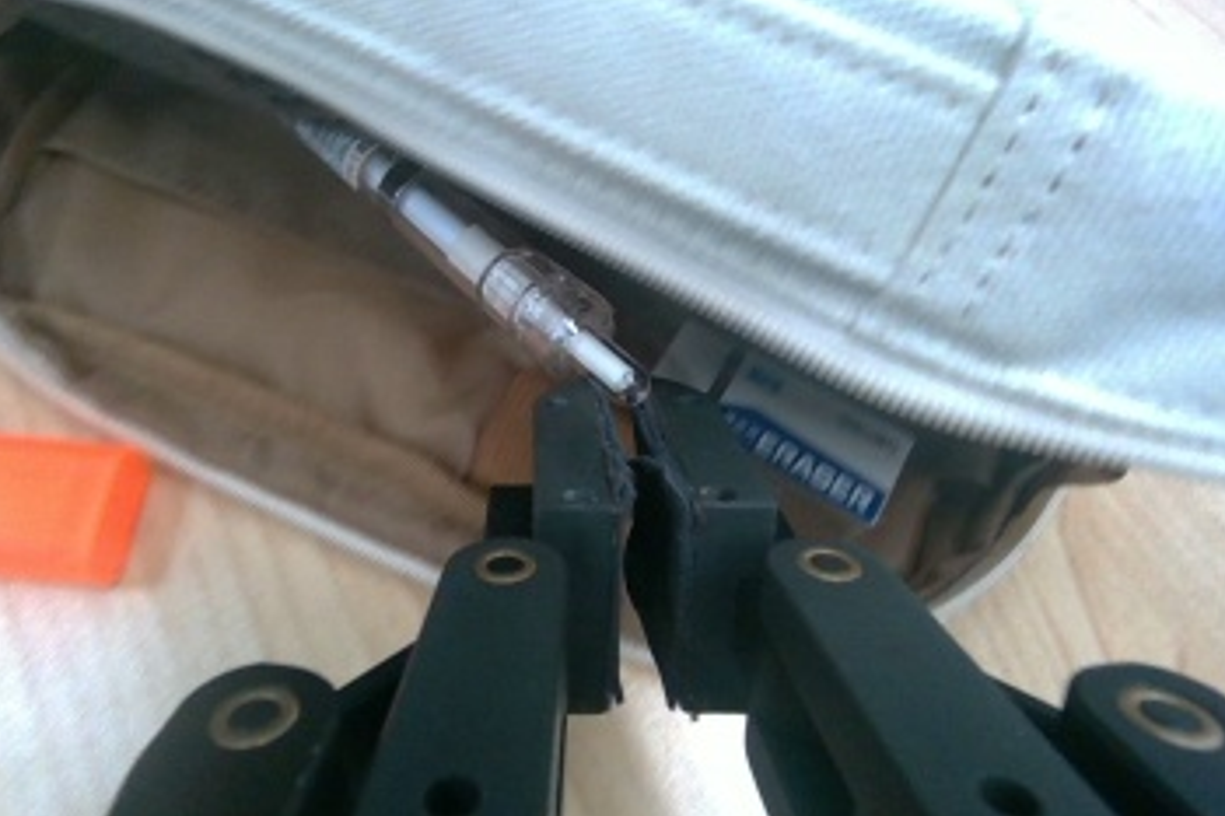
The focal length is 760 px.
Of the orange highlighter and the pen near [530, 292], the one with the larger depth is the orange highlighter.
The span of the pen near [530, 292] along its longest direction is 5.4 cm.
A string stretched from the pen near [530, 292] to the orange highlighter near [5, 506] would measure 9.9 cm.
